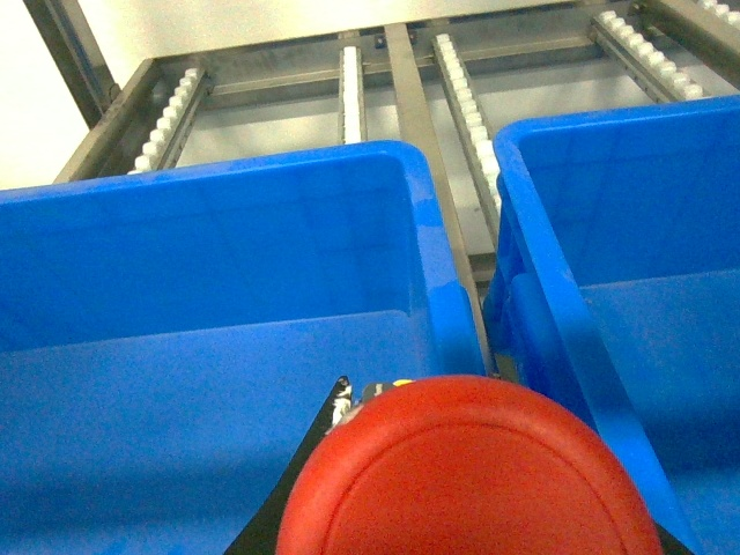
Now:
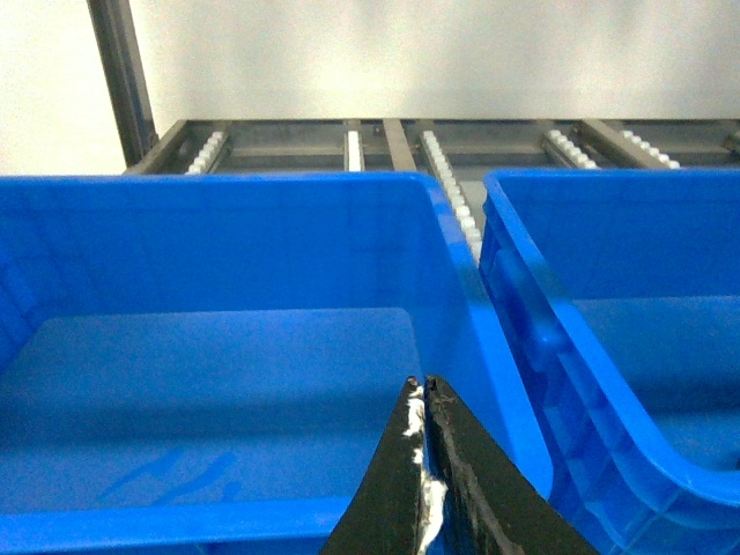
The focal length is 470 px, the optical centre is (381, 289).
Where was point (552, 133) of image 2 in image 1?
[604, 16]
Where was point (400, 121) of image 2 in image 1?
[406, 27]
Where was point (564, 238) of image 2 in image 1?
[623, 207]
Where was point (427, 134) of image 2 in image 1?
[441, 40]
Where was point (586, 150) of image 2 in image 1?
[651, 35]
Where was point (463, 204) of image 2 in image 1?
[485, 137]
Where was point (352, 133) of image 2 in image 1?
[348, 50]
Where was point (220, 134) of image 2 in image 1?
[194, 71]
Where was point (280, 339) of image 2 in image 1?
[247, 368]
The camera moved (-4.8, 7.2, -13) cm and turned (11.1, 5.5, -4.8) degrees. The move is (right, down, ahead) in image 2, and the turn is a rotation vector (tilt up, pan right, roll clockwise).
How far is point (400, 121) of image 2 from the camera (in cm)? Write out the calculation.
In image 1: (406, 27)
Lens distortion: small
Without the rotation = (406, 27) rotated by (-11.1, -5.5, 4.8) degrees = (377, 137)
Shift in x = 377 - 400 = -23 px
Pixels from centre = 377 - 381 = -4 px
Depth = (focal length * move right - pixels from centre * move ahead) / shift = (470 * (-4.8) - (-4) * (-13)) / (-23) = (-2256 - 52) / (-23) = -2308 / (-23) = 100.3 cm
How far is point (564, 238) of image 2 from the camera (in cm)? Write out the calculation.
In image 1: (623, 207)
Lens distortion: small
Without the rotation = (623, 207) rotated by (-11.1, -5.5, 4.8) degrees = (568, 318)
Shift in y = 318 - 238 = 80 px
Pixels from centre = 318 - 289 = 29 px
Depth = (focal length * move down - pixels from centre * move ahead) / shift = (470 * 7.2 - 29 * (-13)) / 80 = (3384 - (-377)) / 80 = 3761 / 80 = 47.0 cm
